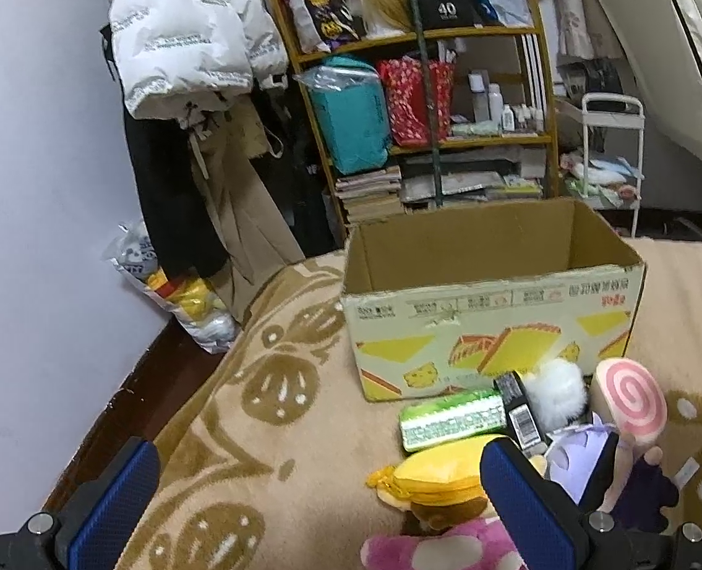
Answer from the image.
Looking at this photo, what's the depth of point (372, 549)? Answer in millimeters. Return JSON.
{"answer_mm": 193}
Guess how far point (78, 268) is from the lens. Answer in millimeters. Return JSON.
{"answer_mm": 848}
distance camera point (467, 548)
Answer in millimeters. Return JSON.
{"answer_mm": 173}
